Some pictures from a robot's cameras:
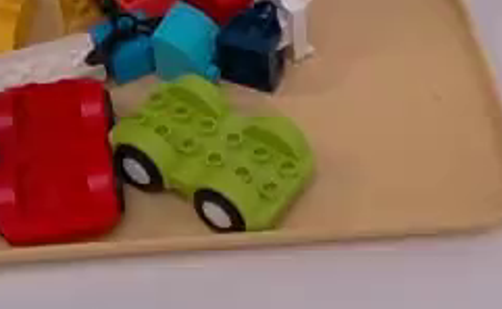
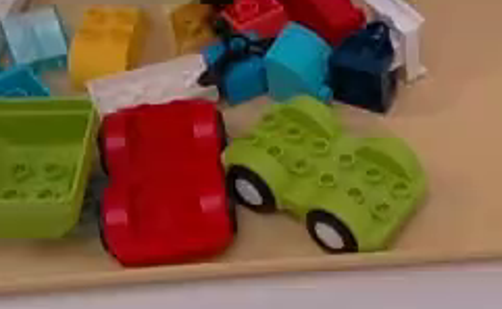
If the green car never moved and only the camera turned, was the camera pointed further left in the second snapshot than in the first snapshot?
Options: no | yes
yes

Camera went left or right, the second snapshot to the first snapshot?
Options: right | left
right

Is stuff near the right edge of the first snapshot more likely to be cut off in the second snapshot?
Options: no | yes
yes

